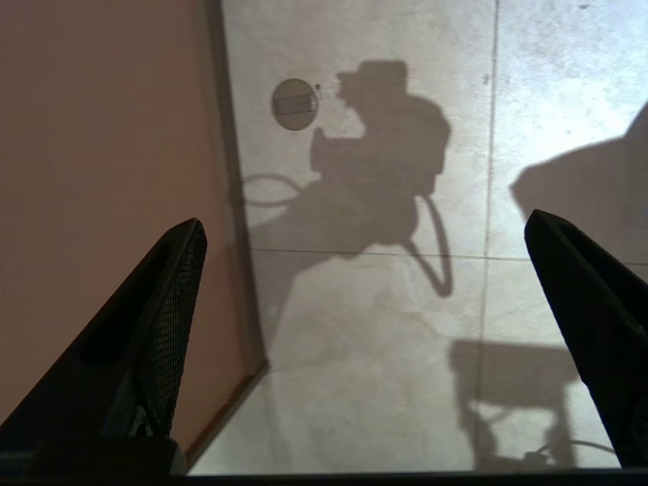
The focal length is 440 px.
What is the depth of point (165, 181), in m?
0.43
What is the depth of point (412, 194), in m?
0.51
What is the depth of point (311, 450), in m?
0.66
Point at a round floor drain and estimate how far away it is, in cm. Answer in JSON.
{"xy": [294, 98], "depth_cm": 51.8}
